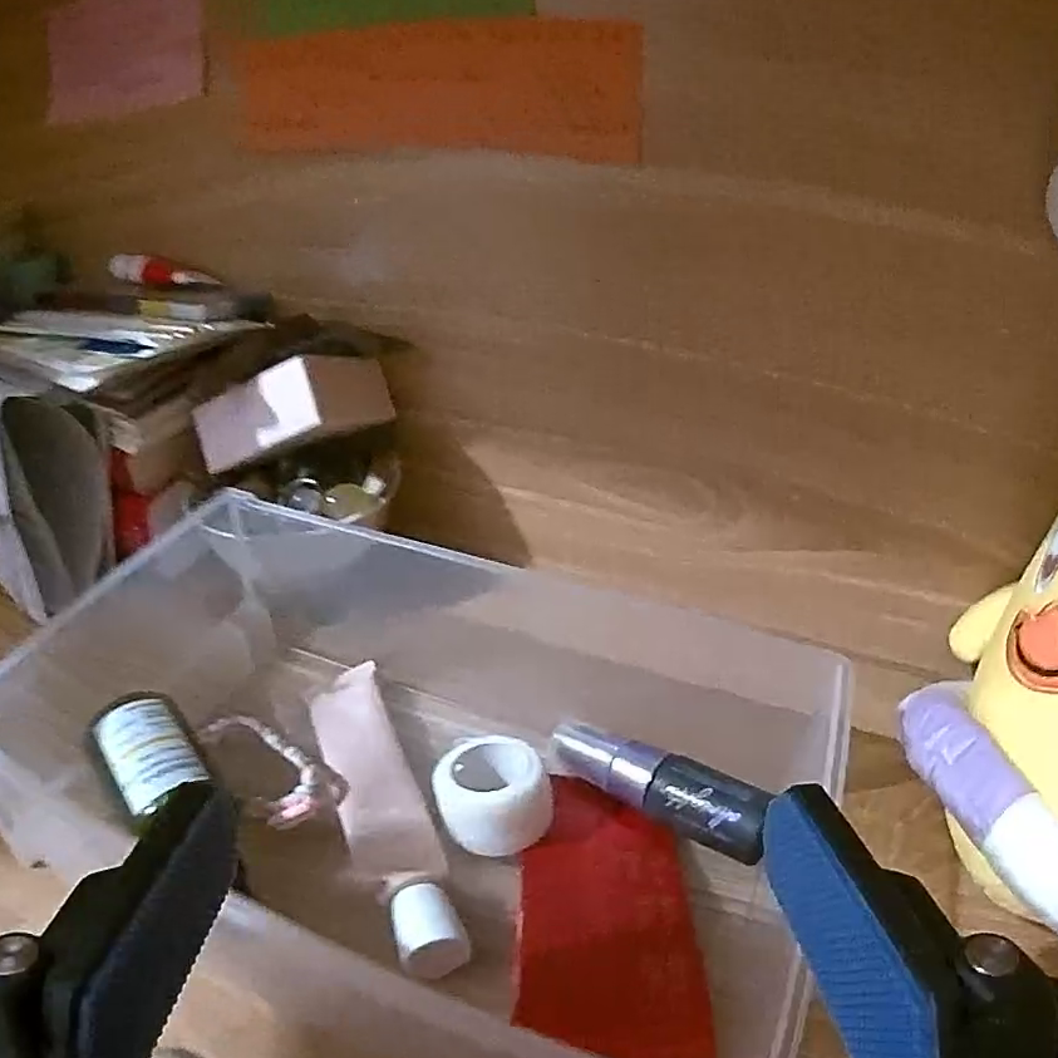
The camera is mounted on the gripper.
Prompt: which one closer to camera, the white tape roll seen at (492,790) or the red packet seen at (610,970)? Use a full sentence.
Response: Of the two, the white tape roll seen at (492,790) and the red packet seen at (610,970), the one nearest the camera is the red packet.

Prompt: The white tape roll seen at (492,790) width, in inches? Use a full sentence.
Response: The estimated width of the white tape roll seen at (492,790) is 1.5 in.

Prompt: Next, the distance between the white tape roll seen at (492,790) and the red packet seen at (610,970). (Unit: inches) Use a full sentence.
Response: The distance from the white tape roll seen at (492,790) to the red packet seen at (610,970) is 3.3 in.

